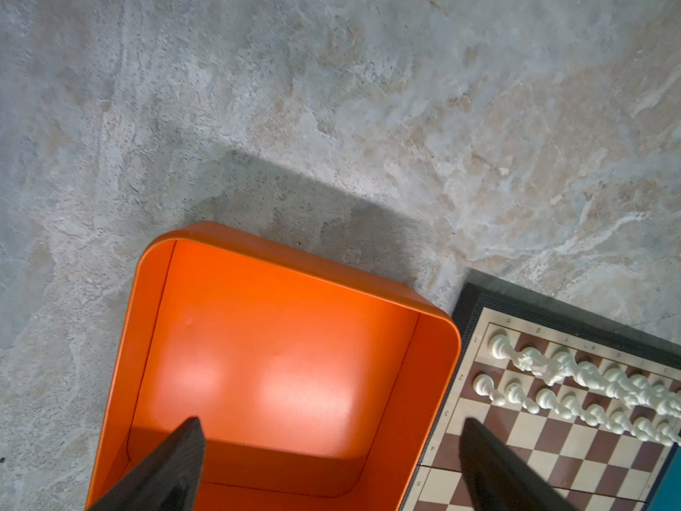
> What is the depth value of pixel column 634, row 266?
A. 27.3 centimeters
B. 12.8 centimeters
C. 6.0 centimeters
A
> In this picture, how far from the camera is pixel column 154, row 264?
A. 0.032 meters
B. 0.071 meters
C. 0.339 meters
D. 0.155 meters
D
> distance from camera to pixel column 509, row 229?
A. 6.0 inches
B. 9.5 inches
B
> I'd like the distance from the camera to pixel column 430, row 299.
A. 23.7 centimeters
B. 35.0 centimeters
A
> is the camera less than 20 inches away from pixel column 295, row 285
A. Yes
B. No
A
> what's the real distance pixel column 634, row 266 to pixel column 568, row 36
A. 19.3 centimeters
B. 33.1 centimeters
A
